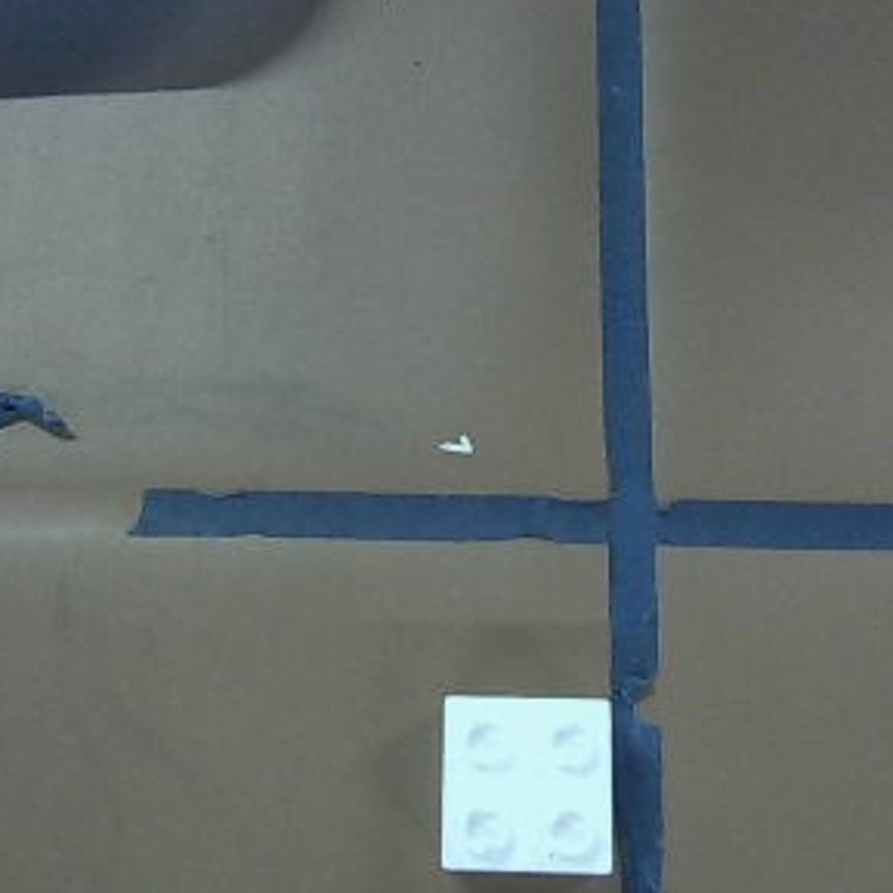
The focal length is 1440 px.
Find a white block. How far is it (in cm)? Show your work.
Location: (523, 795)
Endpoints: (526, 699), (526, 872)
Size in pixels = 872 − 699 = 173 px
Actual size ≈ 3.1 cm
Depth = focal length × actual size ÷ size in pixels = 1440 × 3.1 ÷ 173 = 25.8 cm
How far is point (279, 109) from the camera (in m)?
0.327
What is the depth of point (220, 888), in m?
0.285
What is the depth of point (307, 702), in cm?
29.3
